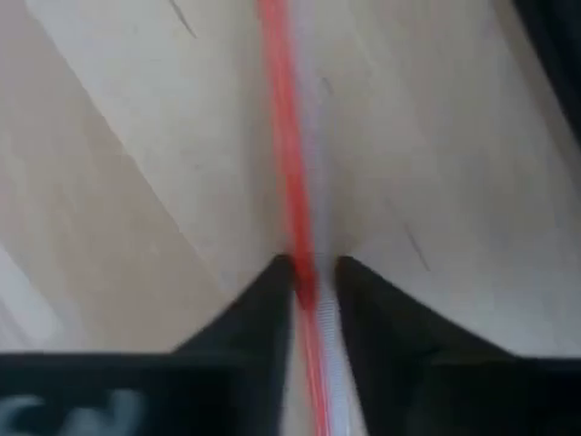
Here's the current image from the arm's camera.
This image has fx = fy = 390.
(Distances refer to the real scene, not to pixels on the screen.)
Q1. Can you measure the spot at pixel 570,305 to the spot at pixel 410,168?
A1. ~5.5 centimeters

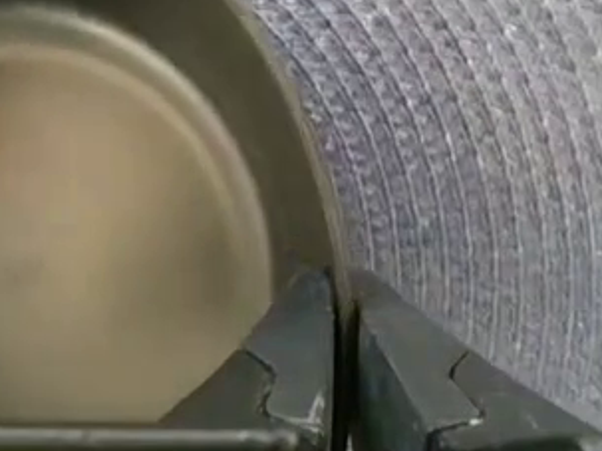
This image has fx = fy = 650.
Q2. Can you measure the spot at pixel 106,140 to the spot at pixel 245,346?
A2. ~7.7 centimeters

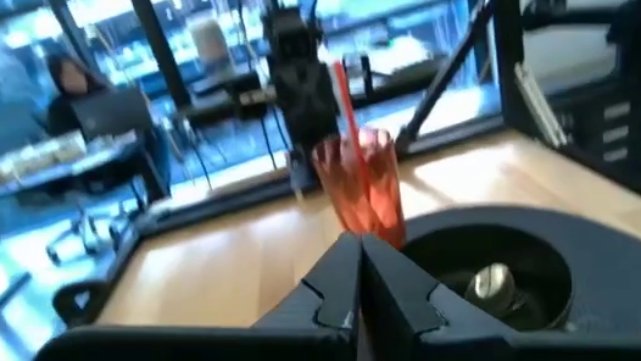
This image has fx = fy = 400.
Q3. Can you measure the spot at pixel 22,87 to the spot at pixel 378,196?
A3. ~360.7 centimeters

